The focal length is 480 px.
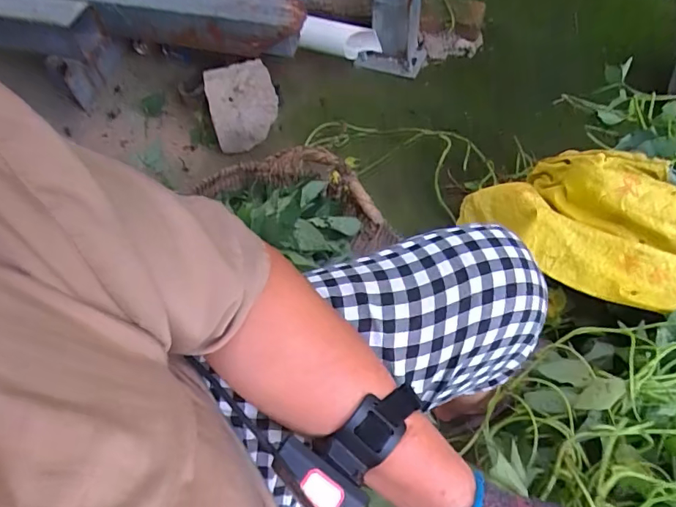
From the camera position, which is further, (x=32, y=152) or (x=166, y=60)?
(x=166, y=60)

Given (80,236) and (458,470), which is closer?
(80,236)

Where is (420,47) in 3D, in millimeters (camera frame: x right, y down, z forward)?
(279, -693, 1619)

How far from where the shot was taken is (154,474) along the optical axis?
22.1 cm

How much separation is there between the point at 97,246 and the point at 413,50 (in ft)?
5.144

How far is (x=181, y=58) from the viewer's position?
5.006 feet

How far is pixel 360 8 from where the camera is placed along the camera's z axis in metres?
1.890

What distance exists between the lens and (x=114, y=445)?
0.205m

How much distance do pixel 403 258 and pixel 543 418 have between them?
0.410 m

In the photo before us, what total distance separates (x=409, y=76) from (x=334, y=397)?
1.470 meters

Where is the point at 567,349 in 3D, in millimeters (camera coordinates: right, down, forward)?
(344, 144, 719)

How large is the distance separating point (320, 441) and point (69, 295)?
8.11 inches

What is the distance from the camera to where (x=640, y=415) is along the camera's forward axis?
620 mm

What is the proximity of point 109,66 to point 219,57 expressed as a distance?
431 mm

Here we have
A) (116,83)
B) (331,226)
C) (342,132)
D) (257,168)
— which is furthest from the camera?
(116,83)

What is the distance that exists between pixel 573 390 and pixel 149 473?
620 mm

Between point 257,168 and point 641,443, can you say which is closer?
point 641,443

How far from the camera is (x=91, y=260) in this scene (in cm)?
21.7

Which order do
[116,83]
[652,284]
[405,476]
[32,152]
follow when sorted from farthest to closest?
[116,83] > [652,284] > [405,476] > [32,152]

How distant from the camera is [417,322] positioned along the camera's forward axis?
0.392 m

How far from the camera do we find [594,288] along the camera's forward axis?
736 mm

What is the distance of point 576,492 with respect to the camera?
0.618 metres

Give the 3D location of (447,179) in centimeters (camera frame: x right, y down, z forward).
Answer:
(26.3, -17.8, 115.2)
